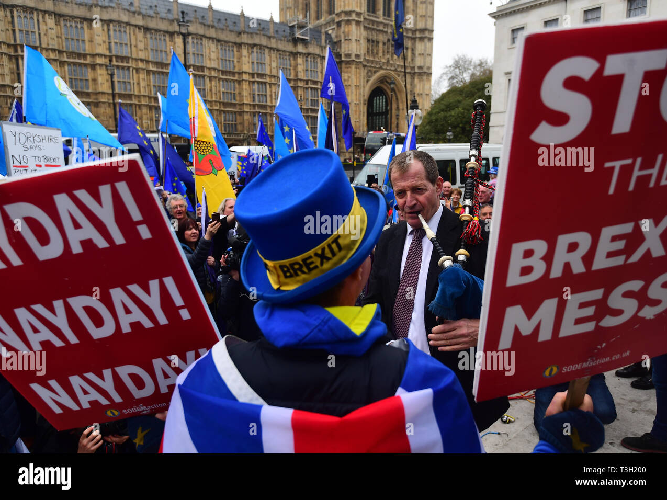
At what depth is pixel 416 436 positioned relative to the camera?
1049 millimetres

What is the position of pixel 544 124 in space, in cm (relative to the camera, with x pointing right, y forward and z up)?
(49, 102, 29)

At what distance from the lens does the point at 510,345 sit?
1.29 meters

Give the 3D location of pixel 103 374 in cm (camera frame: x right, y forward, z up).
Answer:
(-79, 151, -43)

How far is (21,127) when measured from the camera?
447cm

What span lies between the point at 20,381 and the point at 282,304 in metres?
0.95

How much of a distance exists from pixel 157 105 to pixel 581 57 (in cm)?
4656

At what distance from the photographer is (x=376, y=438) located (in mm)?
1026

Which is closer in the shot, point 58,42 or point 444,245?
point 444,245

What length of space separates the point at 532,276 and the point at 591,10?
95.6 feet

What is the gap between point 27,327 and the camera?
54.7 inches

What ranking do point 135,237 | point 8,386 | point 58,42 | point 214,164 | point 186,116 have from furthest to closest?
point 58,42 > point 186,116 > point 214,164 > point 8,386 > point 135,237

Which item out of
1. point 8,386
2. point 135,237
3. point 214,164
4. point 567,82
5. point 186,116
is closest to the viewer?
point 567,82

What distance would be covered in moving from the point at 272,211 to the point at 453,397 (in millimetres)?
644

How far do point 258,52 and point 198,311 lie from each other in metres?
50.8

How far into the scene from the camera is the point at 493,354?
1.28 m

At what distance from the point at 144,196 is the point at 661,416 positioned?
323cm

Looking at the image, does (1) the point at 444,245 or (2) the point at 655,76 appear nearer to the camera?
(2) the point at 655,76

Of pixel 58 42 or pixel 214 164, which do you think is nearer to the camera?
pixel 214 164

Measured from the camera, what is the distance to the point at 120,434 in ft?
6.69

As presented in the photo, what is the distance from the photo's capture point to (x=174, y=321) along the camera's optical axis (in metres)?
1.50

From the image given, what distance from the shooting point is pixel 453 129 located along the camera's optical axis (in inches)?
1398

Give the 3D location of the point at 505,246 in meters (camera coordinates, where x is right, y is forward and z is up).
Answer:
(0.45, 1.15, 0.01)
